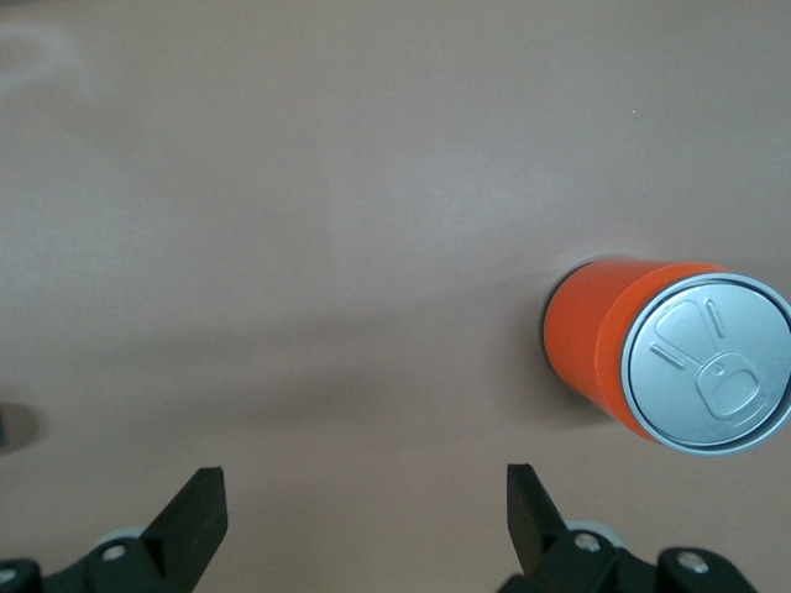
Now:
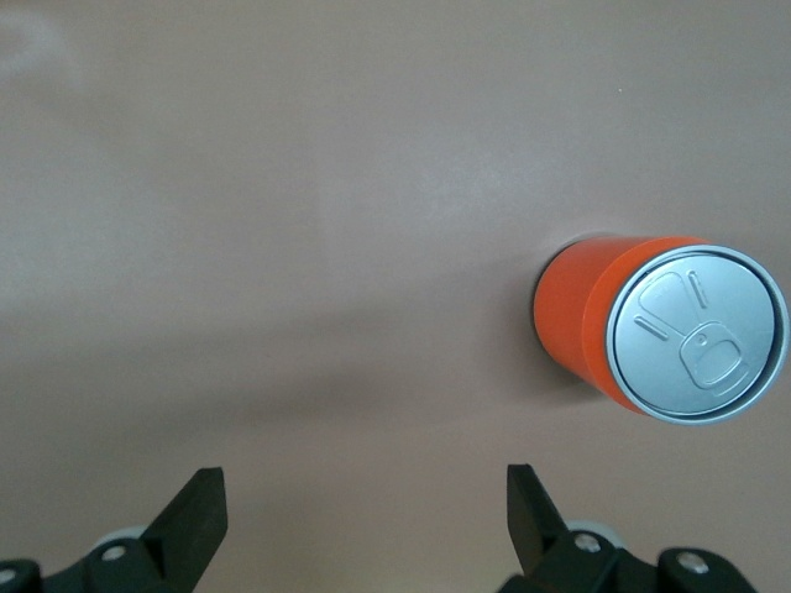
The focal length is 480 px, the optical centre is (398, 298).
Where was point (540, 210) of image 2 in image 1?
[552, 230]
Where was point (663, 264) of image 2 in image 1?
[680, 292]
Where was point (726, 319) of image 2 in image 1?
[743, 349]
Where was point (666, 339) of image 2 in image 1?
[682, 367]
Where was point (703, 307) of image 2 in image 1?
[721, 336]
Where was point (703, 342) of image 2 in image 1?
[720, 372]
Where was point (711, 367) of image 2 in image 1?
[728, 397]
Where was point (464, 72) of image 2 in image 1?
[477, 90]
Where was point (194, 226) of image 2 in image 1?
[203, 240]
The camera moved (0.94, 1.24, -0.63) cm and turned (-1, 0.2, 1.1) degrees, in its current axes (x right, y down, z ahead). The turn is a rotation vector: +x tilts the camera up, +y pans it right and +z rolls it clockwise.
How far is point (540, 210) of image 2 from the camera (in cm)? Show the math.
Same point in image 1: (552, 230)
Lens distortion: small
Without the rotation = (552, 230) rotated by (1, -0.2, -1.1) degrees = (549, 219)
Parallax in x = 549 − 540 = 9 px, too small to triangulate
Depth ≈ 59.8 cm
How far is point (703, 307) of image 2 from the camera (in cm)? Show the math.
Same point in image 1: (721, 336)
Lens distortion: small
Without the rotation = (721, 336) rotated by (1, -0.2, -1.1) degrees = (719, 321)
Parallax in x = 719 − 703 = 16 px
Pixels from centre = 719 − 398 = 321 px
Depth = (focal length × move right − pixels from centre × move ahead) ÷ parallax = (480 × 0.94 − 321 × (-0.63)) ÷ 16 = (451.2 − (-202.23)) ÷ 16 = 653.43 ÷ 16 = 40.8 cm
